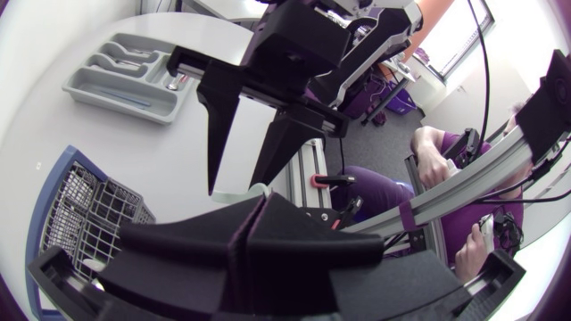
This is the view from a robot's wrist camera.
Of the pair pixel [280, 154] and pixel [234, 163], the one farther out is pixel [234, 163].
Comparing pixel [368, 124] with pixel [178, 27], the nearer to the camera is pixel [178, 27].
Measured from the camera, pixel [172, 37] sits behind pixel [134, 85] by 197 millimetres.
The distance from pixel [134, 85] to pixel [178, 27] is 407 millimetres.
